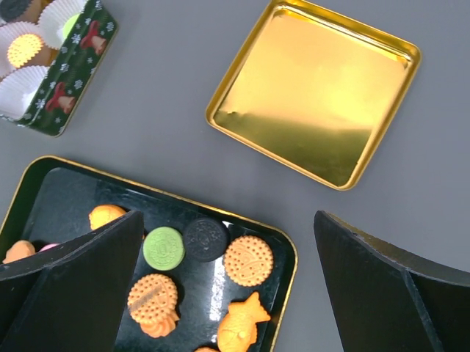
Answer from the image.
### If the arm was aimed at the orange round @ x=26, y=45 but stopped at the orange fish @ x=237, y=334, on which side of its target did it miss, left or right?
right

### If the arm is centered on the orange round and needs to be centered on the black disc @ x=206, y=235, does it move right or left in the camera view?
right

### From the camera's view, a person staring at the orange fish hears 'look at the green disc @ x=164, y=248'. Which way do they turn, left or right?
left

